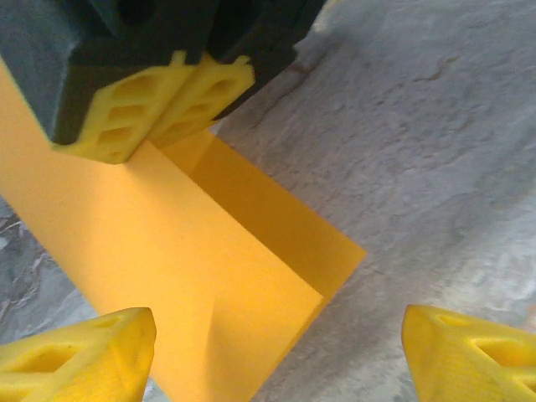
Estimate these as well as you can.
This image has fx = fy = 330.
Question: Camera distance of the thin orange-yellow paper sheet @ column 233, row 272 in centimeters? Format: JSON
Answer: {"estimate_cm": 9.4}

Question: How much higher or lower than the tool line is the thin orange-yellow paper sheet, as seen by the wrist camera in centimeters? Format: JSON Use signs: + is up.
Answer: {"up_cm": 1.3}

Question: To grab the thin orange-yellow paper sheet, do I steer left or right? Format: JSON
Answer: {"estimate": "left"}

